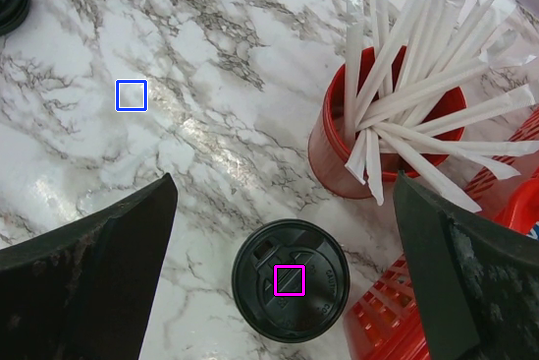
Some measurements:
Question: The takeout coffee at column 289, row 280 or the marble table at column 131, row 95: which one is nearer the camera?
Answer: the takeout coffee

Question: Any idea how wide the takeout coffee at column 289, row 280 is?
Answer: ~8.9 cm

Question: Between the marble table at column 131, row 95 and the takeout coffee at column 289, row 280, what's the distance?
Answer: ~27.9 cm

